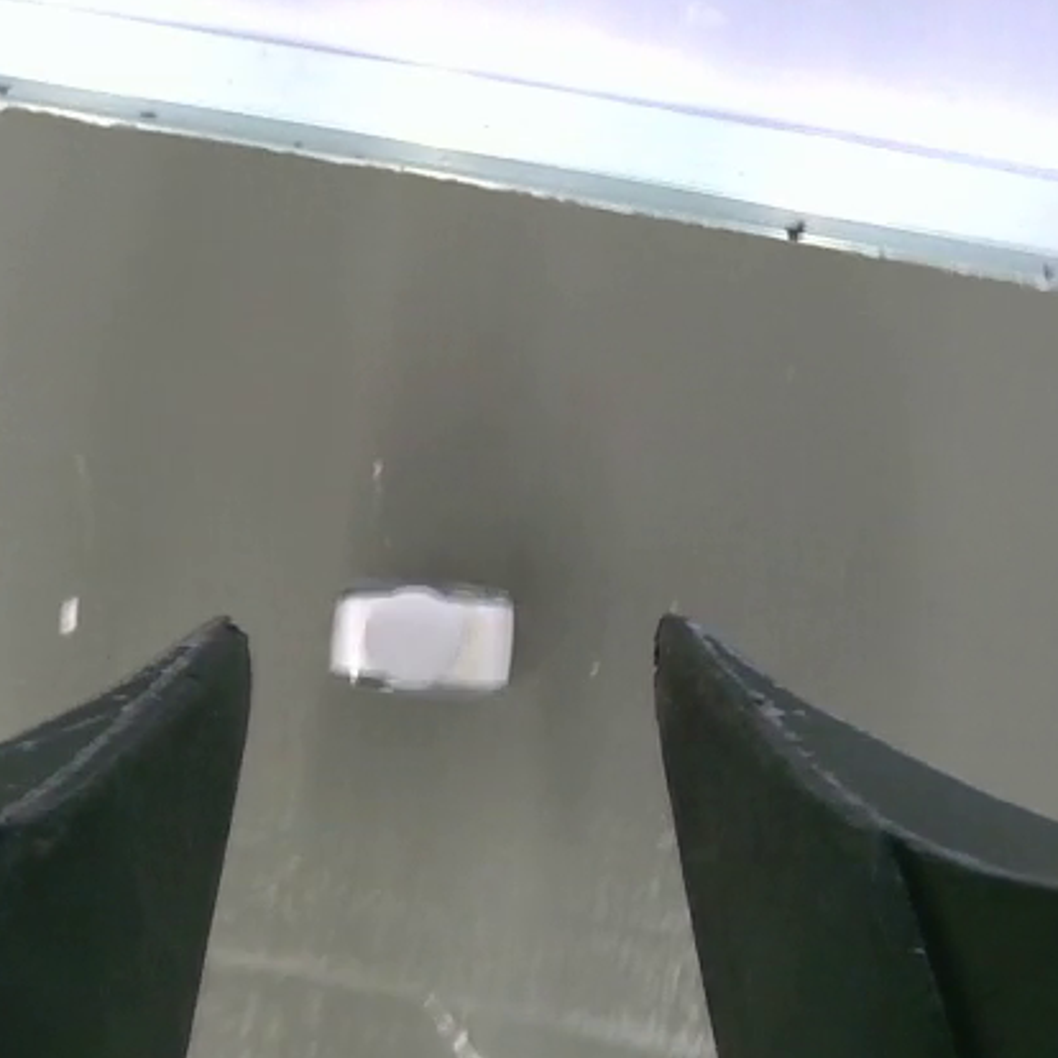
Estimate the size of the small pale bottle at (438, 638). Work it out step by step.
Actual size ≈ 3.5 cm
Opposite edges: (330, 638), (512, 638)
Size in the image = 512 - 330 = 182 px
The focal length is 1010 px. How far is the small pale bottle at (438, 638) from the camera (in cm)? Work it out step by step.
Depth = focal length * actual size / size in the image = 1010 * 3.5 / 182 = 19.4 cm
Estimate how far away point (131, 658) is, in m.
0.220
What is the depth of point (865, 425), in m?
0.229
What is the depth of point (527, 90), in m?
0.237
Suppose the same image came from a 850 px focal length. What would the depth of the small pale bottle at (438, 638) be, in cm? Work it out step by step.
Depth = focal length * actual size / size in the image = 850 * 3.5 / 182 = 16.3 cm
